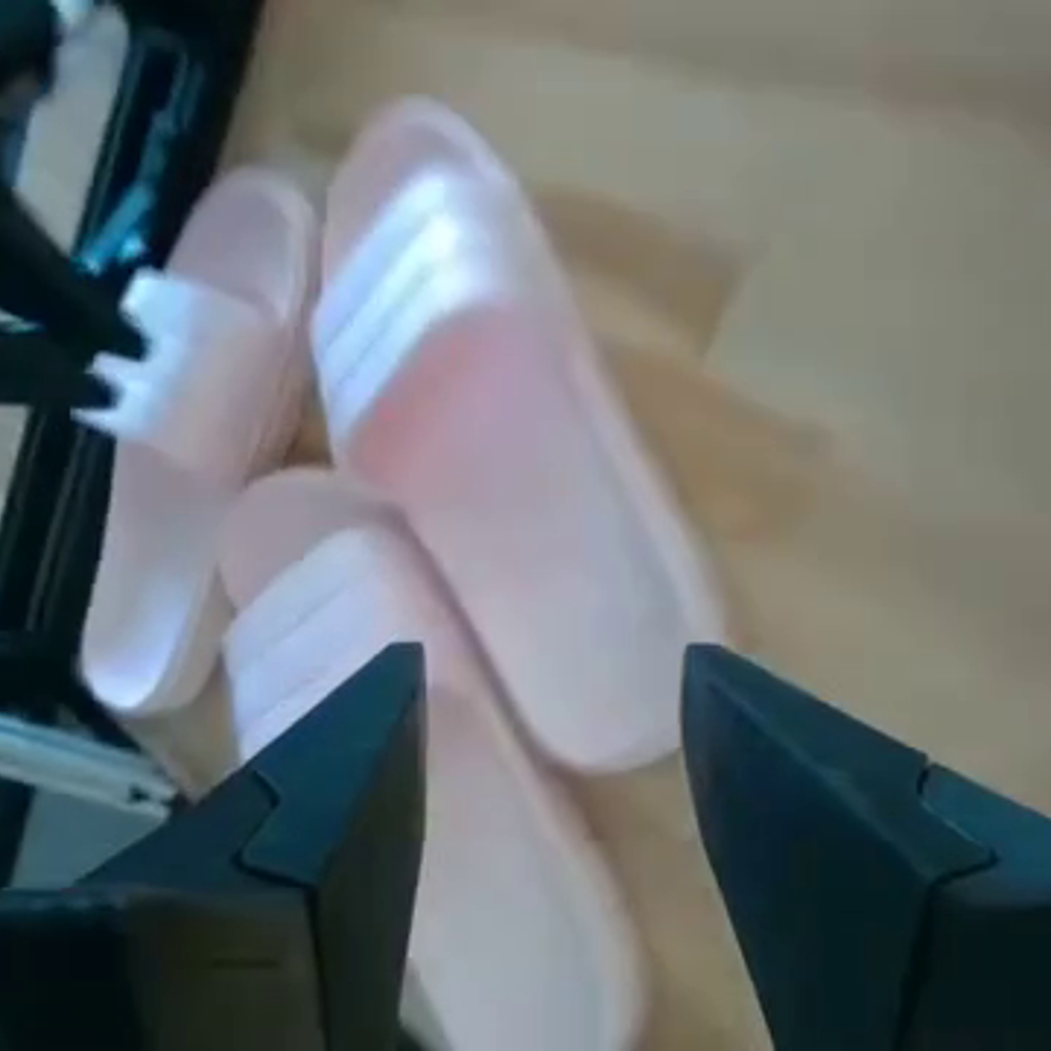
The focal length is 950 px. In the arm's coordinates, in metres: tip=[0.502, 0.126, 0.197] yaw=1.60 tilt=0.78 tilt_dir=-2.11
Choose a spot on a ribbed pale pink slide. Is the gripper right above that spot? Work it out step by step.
Ribbed pale pink slide: at (480, 427)
Spot straight below the gripper: (980, 614)
Offset right in the image: about -0.149 m
Offset up in the image: about 0.060 m
Image right, in the arm's axes = (cos(yaw), sin(yaw)) = (cos(1.60), sin(1.60)) = (-0.029, 1.000)
Image up, in the arm's axes = (-sin(yaw), cos(yaw)) = (-1.000, -0.029)
Move = offset right * image right + offset up * image up = -0.149 * (-0.029, 1.000) + 0.060 * (-1.000, -0.029) = (-0.056, -0.151) m
Target = tip + move = (0.502, 0.126) + (-0.056, -0.151) = (0.446, -0.025) m
Distance to move = sqrt((-0.056)^2 + (-0.151)^2) = 0.161 m
Lined up (within 0.02 m)? 0.161 >= 0.02, so no
